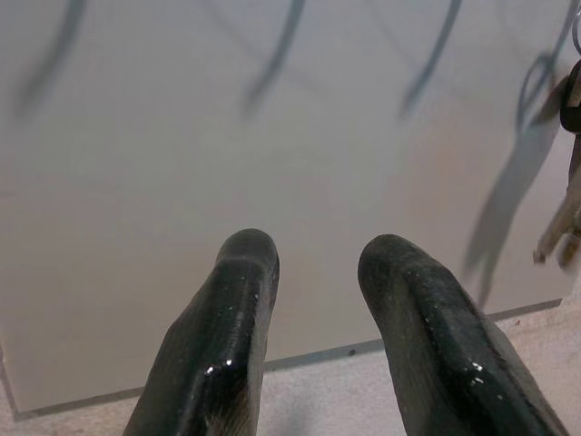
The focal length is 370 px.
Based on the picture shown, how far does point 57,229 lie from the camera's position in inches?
4.51

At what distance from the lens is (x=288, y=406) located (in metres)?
0.176

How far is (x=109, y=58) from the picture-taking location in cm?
10.4

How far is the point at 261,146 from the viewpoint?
128 millimetres

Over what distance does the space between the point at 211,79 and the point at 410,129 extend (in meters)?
0.080

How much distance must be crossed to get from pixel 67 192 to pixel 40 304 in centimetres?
3.8

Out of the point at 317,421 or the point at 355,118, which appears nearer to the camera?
the point at 355,118

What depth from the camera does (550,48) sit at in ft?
0.533

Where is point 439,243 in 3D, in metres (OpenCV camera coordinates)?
(0.069, 0.013, 0.175)

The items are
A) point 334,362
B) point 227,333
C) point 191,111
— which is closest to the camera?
point 227,333

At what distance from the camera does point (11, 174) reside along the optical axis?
10.5 cm

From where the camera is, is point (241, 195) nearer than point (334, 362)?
Yes

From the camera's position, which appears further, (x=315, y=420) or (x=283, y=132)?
(x=315, y=420)

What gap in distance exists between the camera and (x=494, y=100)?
0.519 ft

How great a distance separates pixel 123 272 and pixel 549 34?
0.650 feet

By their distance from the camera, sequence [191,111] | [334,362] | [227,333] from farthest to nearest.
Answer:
[334,362] > [191,111] > [227,333]

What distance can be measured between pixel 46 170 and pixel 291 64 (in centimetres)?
8.2

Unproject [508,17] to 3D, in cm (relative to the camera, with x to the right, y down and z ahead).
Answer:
(8.7, -8.1, 14.9)

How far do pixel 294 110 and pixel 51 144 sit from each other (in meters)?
0.075

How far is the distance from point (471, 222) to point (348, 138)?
0.271ft

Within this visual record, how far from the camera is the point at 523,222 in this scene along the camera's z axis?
0.189m

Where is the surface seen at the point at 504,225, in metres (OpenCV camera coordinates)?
(0.106, 0.004, 0.185)

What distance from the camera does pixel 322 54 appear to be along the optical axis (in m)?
0.125
